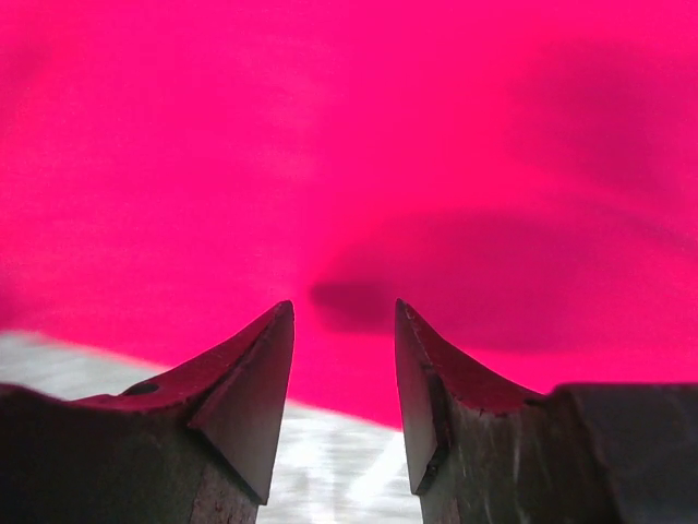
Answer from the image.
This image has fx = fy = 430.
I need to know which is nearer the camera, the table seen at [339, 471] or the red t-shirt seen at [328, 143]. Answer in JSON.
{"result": "red t-shirt"}
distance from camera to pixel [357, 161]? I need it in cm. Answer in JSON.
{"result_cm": 14.2}
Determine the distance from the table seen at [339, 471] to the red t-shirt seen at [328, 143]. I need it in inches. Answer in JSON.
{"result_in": 6.0}
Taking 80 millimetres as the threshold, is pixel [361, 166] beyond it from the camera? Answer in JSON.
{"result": true}
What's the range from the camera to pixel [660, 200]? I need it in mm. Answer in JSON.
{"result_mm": 135}
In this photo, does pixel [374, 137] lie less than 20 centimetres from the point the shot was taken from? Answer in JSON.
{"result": true}
